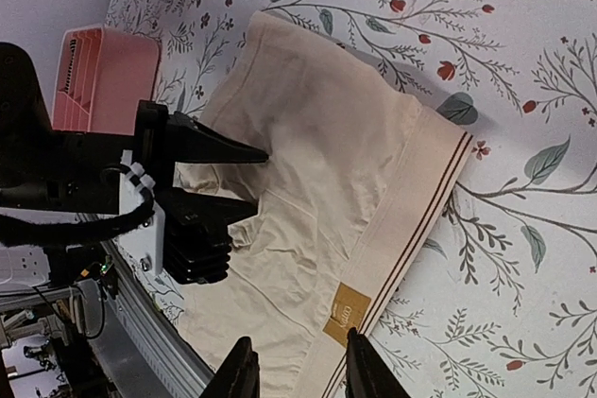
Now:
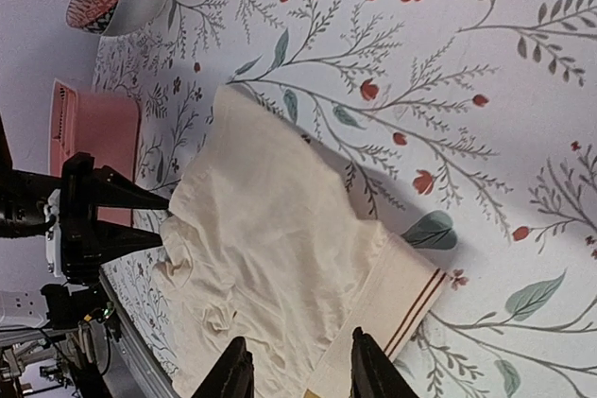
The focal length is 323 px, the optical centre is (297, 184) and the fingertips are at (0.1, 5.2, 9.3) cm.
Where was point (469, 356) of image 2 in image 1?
[497, 225]
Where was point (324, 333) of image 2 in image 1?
[360, 215]
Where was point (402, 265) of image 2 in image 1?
[436, 130]
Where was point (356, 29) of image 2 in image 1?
out of view
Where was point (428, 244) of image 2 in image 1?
[454, 121]
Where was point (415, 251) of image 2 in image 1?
[445, 119]
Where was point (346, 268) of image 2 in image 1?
[383, 143]
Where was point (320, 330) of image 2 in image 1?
[356, 212]
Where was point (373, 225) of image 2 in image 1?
[408, 98]
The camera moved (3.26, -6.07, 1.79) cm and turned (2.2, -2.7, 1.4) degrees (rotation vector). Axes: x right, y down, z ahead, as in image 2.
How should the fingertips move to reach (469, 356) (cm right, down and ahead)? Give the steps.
Same point in image 1: (497, 225)
Lens distortion: too large to triangulate
Depth by eye ≈ 13.0 cm
Right of the camera ≈ 8.6 cm
Down from the camera ≈ 8.7 cm
Offset = (right, down, depth) - fingertips = (8.6, 8.7, 13.0) - (0.1, 5.2, 9.3) = (8.5, 3.5, 3.7) cm
Between the fingers? no
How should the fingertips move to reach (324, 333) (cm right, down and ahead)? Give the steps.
Same point in image 1: (360, 215)
Lens distortion: too large to triangulate
Depth by eye ≈ 17.3 cm
Right of the camera ≈ 1.6 cm
Down from the camera ≈ 8.6 cm
Offset = (right, down, depth) - fingertips = (1.6, 8.6, 17.3) - (0.1, 5.2, 9.3) = (1.5, 3.4, 8.0) cm
Between the fingers? no
